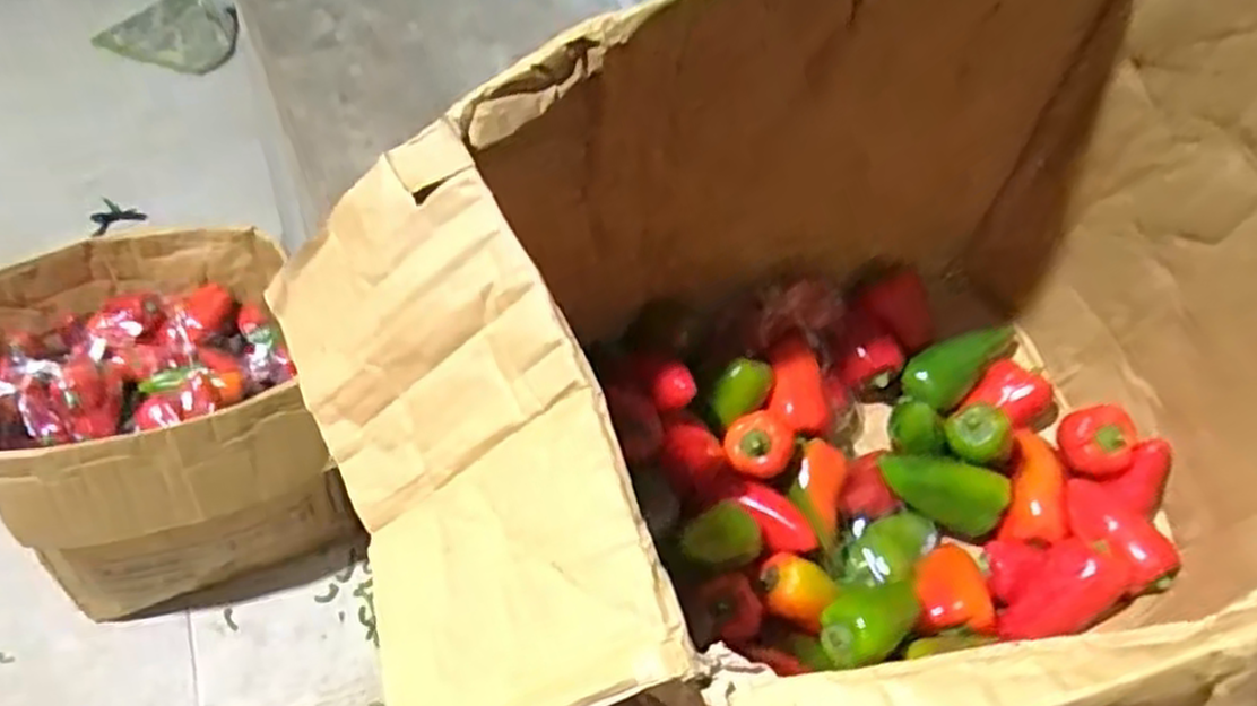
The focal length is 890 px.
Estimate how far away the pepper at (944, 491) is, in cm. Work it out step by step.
Edges: (878, 463), (1011, 501)
Actual span ≈ 8.8 cm
Span in pixels = √((1011 - 878)² + (501 - 463)²) = 138 px
Distance from the camera = focal length · actual span / span in pixels = 890 · 8.8 / 138 = 56.8 cm
